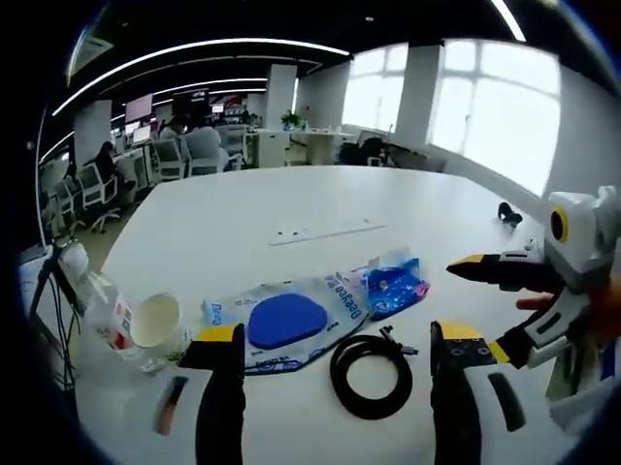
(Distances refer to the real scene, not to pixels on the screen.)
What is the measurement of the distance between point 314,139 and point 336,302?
3.758m

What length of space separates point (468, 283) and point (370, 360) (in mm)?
294

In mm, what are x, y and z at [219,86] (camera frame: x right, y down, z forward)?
(-3192, -4383, 4029)

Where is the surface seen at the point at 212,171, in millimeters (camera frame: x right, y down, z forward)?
(-1205, -687, 1774)

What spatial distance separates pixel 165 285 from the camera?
0.268 m

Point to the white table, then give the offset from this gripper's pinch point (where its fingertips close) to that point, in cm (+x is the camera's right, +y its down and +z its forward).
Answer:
(291, 199), offset (-11.6, -17.2, 48.4)

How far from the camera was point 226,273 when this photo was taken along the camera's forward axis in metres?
0.322

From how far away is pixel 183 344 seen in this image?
0.155 m

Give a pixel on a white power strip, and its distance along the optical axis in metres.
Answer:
(325, 231), 0.479 metres

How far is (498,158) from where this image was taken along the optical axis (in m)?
1.626

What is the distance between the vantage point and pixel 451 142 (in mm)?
2146

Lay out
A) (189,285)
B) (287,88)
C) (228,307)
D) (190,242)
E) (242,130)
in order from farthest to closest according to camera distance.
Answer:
1. (287,88)
2. (242,130)
3. (190,242)
4. (189,285)
5. (228,307)

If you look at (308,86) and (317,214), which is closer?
(317,214)

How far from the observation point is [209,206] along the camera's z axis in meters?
0.518

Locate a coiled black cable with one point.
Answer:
(370, 371)

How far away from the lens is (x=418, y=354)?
23.6 cm

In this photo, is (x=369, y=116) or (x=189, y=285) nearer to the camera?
(x=189, y=285)

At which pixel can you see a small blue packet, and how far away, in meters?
(393, 286), 0.326 meters

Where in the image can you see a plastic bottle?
(92, 291)

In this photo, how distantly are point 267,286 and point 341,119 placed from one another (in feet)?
15.425

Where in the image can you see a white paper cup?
(155,324)

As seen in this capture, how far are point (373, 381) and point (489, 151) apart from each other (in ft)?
8.654

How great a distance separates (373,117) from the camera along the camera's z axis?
328.8 centimetres
